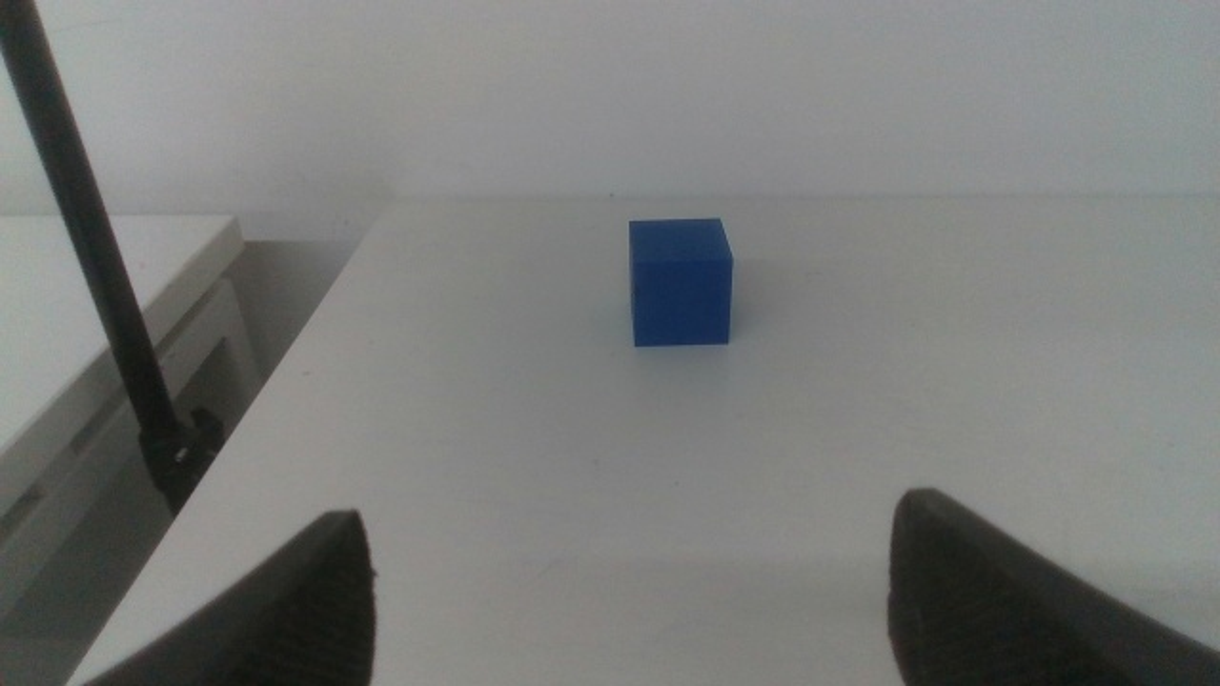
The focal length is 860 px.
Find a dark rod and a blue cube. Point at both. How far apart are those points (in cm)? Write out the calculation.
Dark rod: at (31, 54), depth ≈ 38.6 cm
Blue cube: at (679, 246), depth ≈ 43.8 cm
Offset across the image ≈ 30.5 cm
Depth offset = 43.8 - 38.6 = 5.2 cm
Straight-line distance = √(offset across the image² + depth offset²) = √(30.5² + 5.2²) = 30.9 cm
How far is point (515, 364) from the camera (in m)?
0.451
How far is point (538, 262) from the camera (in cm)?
55.4
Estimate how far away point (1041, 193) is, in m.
0.606
